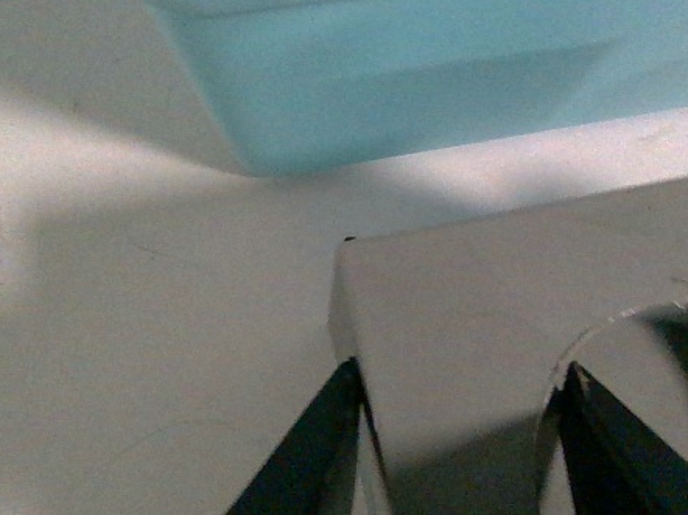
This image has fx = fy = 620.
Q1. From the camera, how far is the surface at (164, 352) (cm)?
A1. 16.1 cm

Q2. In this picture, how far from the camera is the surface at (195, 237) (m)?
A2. 0.169 m

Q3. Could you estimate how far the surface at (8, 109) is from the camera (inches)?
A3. 6.9 in

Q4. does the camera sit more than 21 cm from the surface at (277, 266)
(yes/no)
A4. No

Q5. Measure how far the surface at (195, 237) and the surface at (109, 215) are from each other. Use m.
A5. 0.023 m

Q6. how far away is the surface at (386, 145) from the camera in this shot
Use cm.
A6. 16.3 cm

